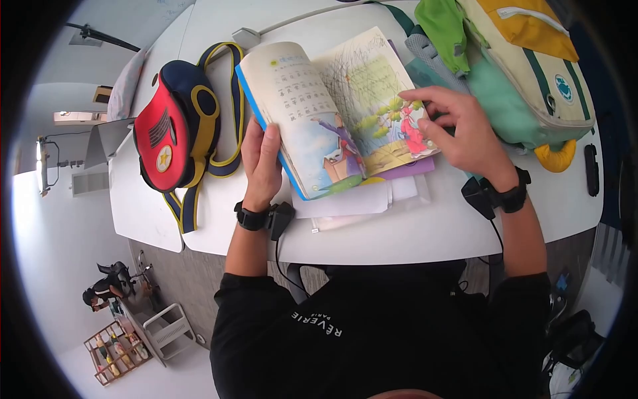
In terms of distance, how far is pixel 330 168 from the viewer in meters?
0.229

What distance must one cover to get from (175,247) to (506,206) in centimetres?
79.5

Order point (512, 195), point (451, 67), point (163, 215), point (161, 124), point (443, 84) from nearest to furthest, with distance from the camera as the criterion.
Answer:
point (512, 195), point (451, 67), point (443, 84), point (161, 124), point (163, 215)

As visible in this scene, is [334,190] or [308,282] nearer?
[334,190]

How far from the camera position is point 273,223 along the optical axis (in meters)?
0.314

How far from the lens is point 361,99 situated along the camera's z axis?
253 millimetres

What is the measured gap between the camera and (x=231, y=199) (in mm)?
419

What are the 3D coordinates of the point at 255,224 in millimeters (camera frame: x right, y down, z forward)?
(-110, 40, 304)

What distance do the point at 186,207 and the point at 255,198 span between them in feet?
0.896

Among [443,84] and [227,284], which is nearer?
[443,84]

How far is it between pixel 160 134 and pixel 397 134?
0.528 meters

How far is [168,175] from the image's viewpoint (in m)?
0.344

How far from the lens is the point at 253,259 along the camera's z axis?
0.338 m

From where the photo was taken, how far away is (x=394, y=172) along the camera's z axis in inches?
10.41

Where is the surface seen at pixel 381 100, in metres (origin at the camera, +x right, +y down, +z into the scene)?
(0.073, -0.129, 0.239)

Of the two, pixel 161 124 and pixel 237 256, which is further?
pixel 161 124

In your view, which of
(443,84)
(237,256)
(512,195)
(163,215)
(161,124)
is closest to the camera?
(512,195)

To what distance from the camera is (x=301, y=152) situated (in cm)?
22.9

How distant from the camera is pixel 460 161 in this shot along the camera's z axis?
0.172 m

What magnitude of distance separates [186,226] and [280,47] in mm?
438

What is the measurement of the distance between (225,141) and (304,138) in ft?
0.871

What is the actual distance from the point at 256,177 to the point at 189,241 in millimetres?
412

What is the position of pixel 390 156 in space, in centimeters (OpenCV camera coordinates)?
(8.3, -5.4, 24.8)
